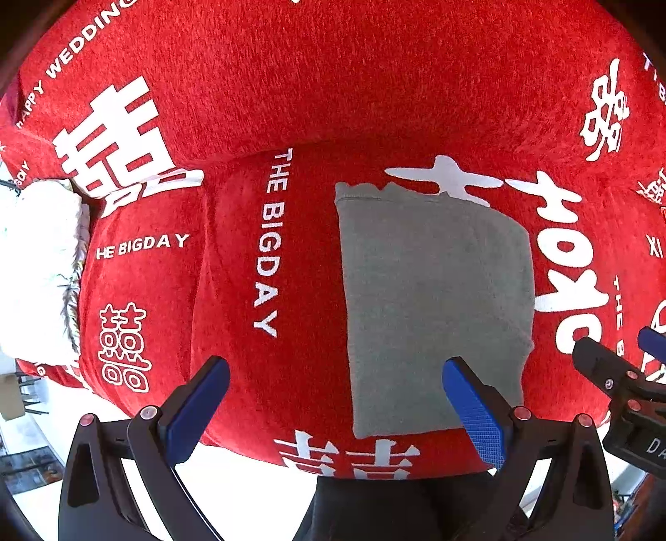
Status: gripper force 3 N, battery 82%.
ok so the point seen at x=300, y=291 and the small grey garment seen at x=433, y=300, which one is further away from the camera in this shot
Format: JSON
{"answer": "point seen at x=300, y=291"}

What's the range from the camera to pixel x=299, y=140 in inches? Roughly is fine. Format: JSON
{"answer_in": 13}

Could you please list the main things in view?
Red printed fabric, folded grey cloth, white bundle, robot grippers

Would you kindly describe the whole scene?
A folded grey cloth lies on a red fabric surface printed with white characters and English lettering. Dark gripper jaws with blue pads reach in from the bottom and right edges. A white bundle sits at the left, with a bright floor visible below.

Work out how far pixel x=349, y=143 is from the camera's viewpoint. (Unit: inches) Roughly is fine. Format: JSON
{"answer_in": 15}

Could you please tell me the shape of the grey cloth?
Roughly rectangular

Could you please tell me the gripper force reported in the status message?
3 N

